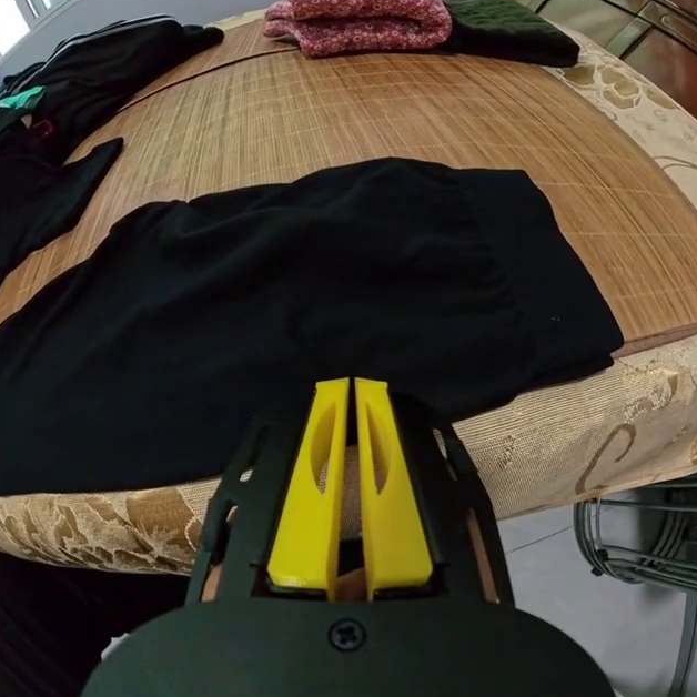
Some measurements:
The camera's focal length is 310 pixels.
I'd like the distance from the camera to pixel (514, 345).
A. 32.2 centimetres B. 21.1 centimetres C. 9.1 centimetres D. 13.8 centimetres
B.
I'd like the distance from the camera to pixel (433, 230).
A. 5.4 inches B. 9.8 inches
B.
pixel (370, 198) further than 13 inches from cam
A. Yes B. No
B.
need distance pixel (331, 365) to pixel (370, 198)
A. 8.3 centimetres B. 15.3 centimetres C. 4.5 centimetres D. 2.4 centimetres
B.
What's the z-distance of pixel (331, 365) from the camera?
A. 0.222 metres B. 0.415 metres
A.
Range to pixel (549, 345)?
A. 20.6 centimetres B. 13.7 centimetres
A.
